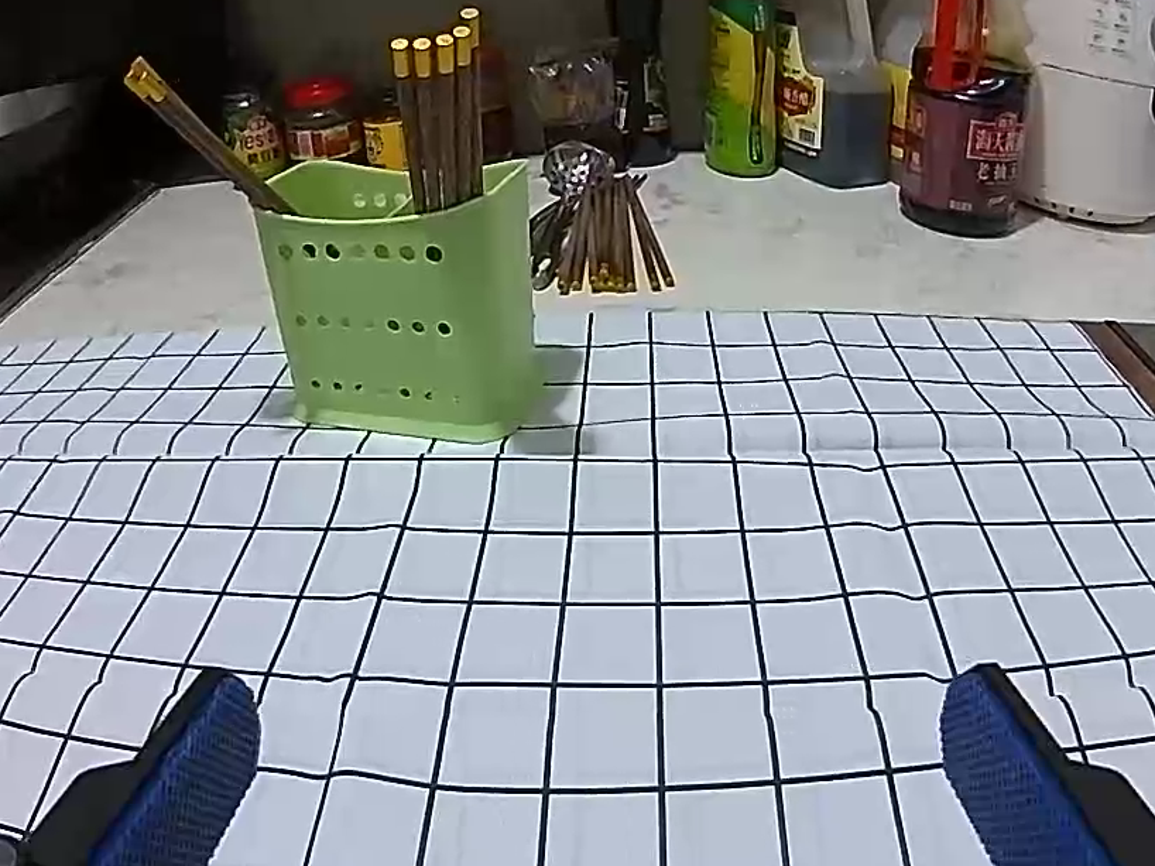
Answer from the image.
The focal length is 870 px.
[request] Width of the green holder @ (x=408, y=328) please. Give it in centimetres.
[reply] about 14.1 centimetres
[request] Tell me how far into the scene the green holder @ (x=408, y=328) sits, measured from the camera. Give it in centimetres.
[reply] about 44.0 centimetres
